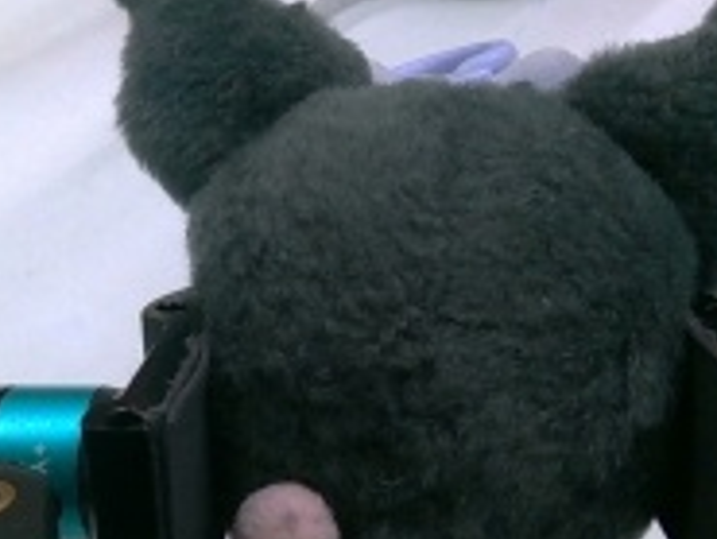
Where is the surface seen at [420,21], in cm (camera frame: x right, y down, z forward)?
(2.5, -10.1, 34.9)

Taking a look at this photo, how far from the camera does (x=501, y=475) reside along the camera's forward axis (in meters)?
0.07

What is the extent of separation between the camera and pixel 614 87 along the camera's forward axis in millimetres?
89

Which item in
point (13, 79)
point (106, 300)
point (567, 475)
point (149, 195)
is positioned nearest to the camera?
point (567, 475)

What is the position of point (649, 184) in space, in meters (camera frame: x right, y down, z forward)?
(0.029, -0.009, 0.085)

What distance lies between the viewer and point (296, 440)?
0.07 metres

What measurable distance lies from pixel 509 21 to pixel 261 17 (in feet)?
0.94

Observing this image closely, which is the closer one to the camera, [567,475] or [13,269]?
[567,475]

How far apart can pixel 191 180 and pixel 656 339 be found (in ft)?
0.16

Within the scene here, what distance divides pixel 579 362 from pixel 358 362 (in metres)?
0.02

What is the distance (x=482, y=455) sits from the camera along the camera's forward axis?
70mm

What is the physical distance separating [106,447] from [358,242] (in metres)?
0.03

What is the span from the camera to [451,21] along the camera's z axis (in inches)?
13.82

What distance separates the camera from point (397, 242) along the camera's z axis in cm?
7.4

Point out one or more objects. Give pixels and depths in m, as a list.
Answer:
- dark grey plush toy (447, 347): 0.071 m

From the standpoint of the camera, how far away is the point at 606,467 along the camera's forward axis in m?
0.07

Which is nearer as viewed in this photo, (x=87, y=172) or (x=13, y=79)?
(x=87, y=172)

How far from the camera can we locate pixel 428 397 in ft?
0.23
